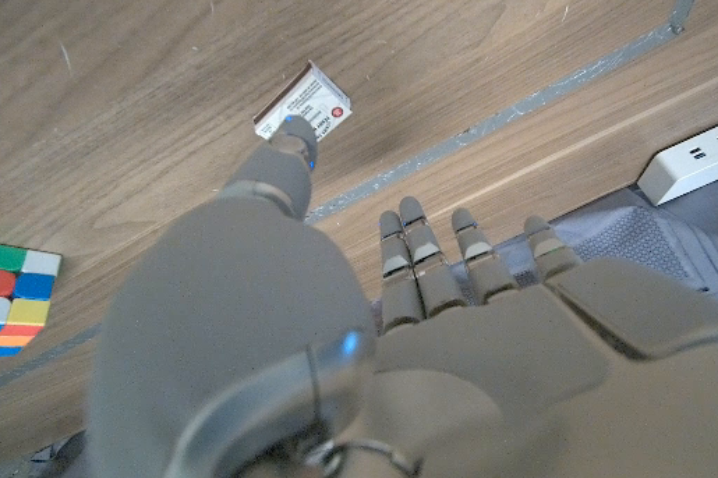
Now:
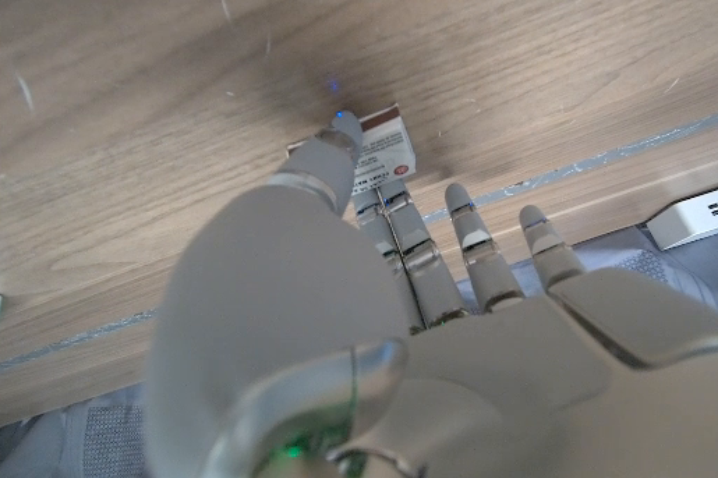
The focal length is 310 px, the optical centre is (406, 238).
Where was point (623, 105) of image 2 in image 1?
[527, 37]
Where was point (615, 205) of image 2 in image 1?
[586, 158]
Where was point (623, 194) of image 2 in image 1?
[588, 143]
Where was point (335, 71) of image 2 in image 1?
[264, 23]
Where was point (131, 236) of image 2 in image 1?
[148, 191]
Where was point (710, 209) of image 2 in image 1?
[692, 154]
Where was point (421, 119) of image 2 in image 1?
[347, 62]
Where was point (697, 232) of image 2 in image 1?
[682, 177]
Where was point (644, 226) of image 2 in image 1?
[636, 186]
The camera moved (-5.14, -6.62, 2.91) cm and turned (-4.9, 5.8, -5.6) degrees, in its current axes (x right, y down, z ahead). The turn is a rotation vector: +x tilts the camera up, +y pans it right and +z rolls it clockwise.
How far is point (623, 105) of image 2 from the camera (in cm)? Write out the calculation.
Same point in image 1: (527, 37)
Lens distortion: small, but non-square pixels can throw off triangulation
Estimated depth ~ 18.0 cm
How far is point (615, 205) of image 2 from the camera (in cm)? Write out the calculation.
Same point in image 1: (586, 158)
Lens distortion: small
Without the rotation = (586, 158) rotated by (4.9, -5.8, 5.6) degrees = (558, 150)
Shift in x = 558 - 615 = -57 px
Pixels from centre = 558 - 406 = 152 px
Depth = (focal length * move right - pixels from centre * move ahead) / shift = (310 * (-5.14) - 152 * 2.91) / (-57) = (-1593.4 - 442.32) / (-57) = -2035.72 / (-57) = 35.7 cm
